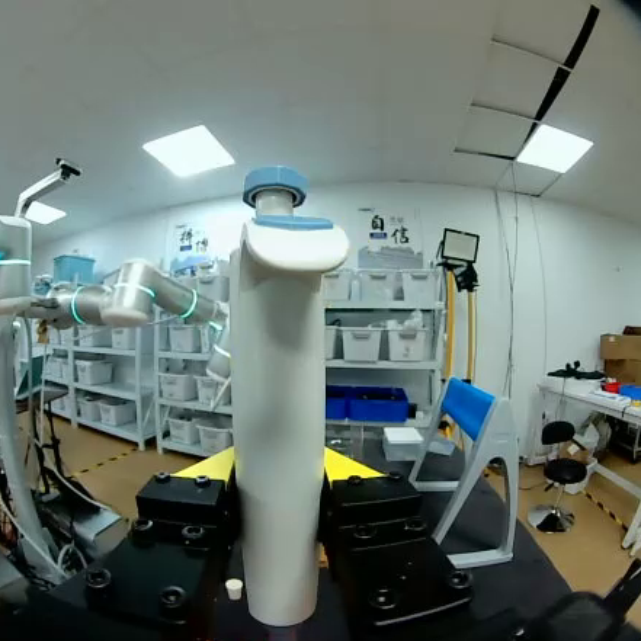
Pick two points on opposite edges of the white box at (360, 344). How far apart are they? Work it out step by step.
Physical span ≈ 25.1 cm
Edges: (343, 344), (380, 344)
Span in the image = 380 − 343 = 37 px
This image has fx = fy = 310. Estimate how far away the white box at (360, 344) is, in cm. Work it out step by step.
Depth = focal length × physical span / span in the image = 310 × 25.1 / 37 = 210.3 cm
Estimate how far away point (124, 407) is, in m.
2.96
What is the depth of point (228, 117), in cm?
174.6
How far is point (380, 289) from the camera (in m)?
2.12
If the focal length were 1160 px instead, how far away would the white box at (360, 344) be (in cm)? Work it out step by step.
Depth = focal length × physical span / span in the image = 1160 × 25.1 / 37 = 786.9 cm
